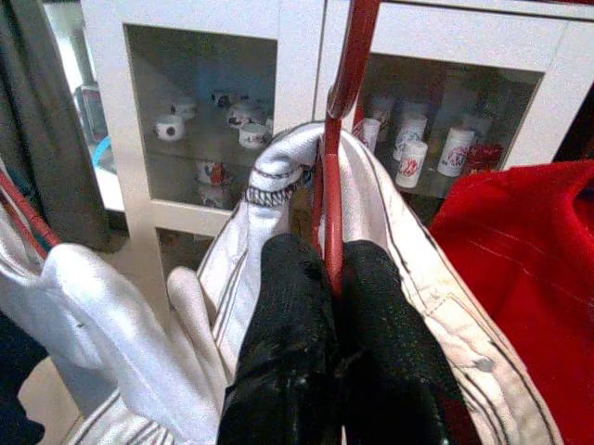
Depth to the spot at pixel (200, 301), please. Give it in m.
0.192
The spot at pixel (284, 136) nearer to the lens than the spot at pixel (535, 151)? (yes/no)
Yes.
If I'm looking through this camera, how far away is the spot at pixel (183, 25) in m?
0.554
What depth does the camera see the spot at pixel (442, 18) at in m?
0.492
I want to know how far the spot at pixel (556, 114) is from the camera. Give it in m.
0.553
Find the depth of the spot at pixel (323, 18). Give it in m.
0.520
